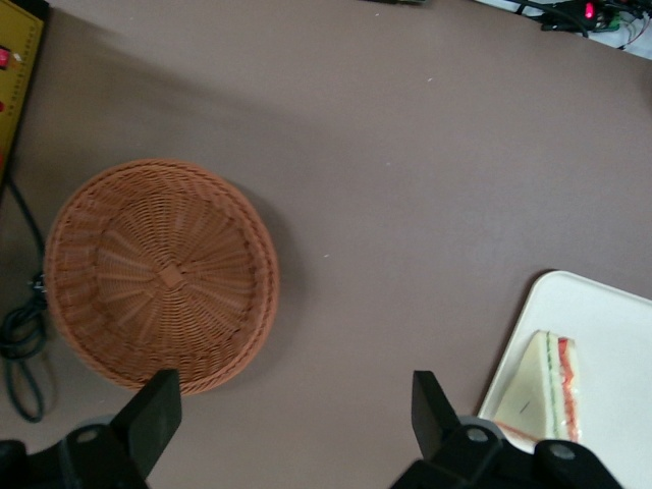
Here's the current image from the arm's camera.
(1) Is the gripper currently to the right of the basket at pixel (161, 265), so that it must move left?
Solution: Yes.
(2) tcp to the basket at pixel (161, 265) along the approach axis, how far
I need it in inches.
Solution: 13.9
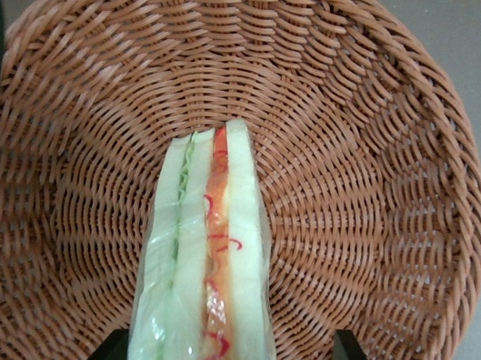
(3) Is the gripper currently to the right of the basket at pixel (370, 170), so that it must move left?
Solution: No.
(4) tcp to the basket at pixel (370, 170) along the approach axis, how far
I need it in inches.
Solution: 2.8
